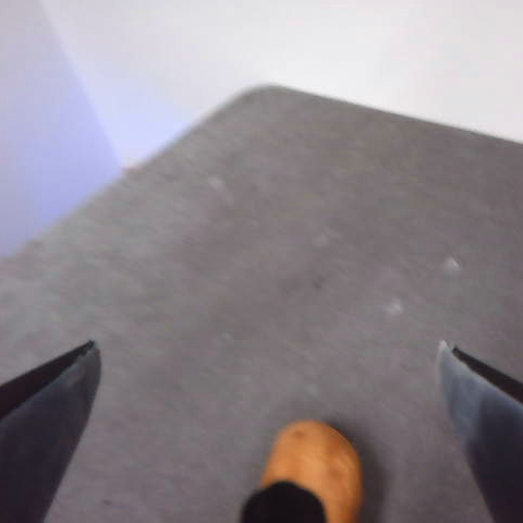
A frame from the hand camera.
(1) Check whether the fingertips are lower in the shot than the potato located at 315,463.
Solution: No.
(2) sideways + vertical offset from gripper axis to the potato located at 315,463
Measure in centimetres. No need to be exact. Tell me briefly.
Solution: 2 cm right and 15 cm down.
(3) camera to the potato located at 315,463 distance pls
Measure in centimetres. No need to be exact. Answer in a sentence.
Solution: The potato located at 315,463 sits about 30 cm away.
